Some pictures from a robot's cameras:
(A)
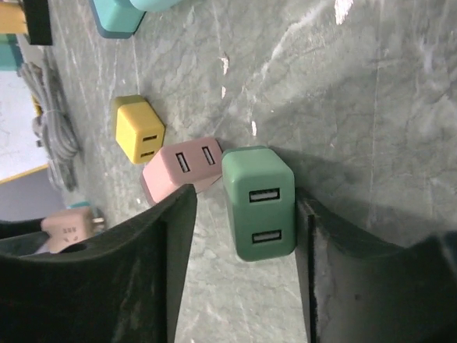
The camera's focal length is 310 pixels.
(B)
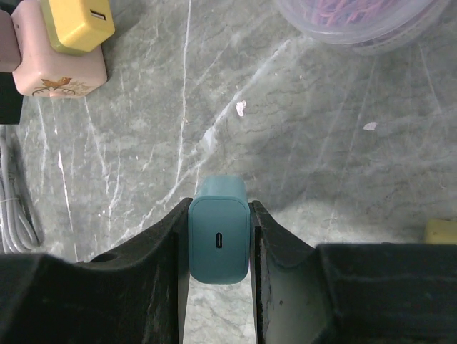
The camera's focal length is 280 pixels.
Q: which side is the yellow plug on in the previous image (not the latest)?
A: Left
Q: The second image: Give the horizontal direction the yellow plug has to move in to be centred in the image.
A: Right
